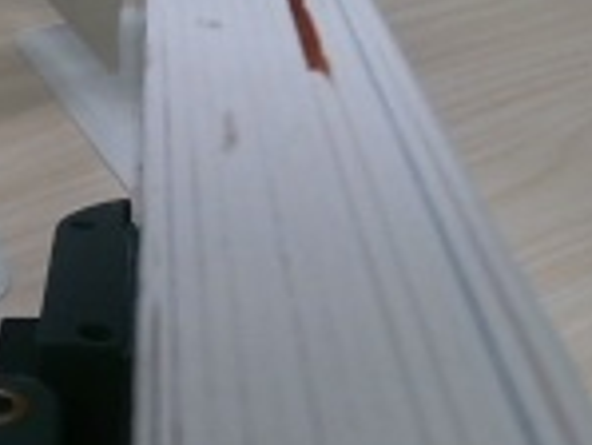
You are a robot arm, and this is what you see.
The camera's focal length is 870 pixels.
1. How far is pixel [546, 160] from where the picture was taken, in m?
approx. 0.347 m
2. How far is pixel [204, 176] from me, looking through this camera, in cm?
approx. 6.8 cm
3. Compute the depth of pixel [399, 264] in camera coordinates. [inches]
approx. 2.5 in
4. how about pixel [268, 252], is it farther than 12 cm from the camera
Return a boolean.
false
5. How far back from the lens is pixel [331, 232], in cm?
approx. 6.5 cm
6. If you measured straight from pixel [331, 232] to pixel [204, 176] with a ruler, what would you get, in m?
approx. 0.011 m
